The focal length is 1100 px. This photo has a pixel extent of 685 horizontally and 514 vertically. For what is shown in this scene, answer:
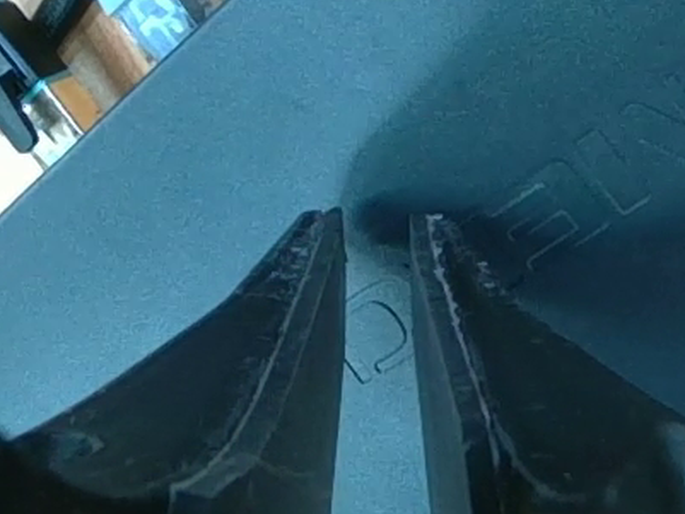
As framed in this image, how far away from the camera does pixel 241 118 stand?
156mm

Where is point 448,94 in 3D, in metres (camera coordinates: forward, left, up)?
(0.143, -0.014, 0.021)

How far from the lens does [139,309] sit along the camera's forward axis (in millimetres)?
176

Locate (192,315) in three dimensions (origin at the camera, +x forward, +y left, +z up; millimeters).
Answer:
(172, 23, -8)

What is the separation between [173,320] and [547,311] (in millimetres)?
59

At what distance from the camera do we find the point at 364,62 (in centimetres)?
14.6

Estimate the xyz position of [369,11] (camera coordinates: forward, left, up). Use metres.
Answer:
(0.143, -0.004, 0.033)

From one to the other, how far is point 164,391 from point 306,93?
6.9 centimetres

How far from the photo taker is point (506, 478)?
7.0 centimetres

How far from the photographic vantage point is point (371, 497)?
0.17 meters

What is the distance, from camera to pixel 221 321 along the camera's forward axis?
10.7cm

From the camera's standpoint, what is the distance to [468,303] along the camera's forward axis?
11.1 cm

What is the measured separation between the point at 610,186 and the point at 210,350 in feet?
0.21

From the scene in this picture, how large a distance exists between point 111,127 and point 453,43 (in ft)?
0.18

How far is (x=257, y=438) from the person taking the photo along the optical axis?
0.08 metres

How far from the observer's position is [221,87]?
0.16 metres

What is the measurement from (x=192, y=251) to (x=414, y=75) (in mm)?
46
